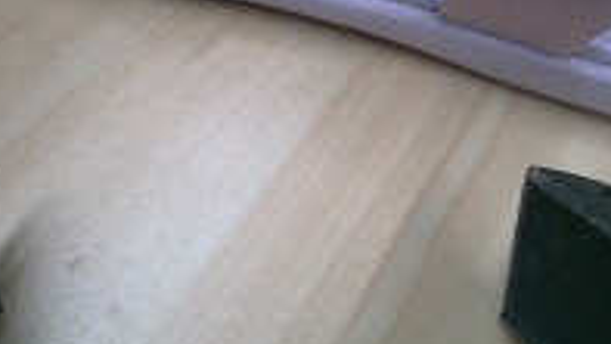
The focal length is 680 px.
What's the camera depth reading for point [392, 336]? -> 105 mm.
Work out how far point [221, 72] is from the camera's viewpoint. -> 124 mm.
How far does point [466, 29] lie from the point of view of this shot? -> 120 mm.
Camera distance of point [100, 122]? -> 115 mm.
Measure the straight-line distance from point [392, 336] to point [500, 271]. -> 21 mm.
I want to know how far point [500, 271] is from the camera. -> 113 mm.
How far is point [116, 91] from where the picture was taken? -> 119 mm.
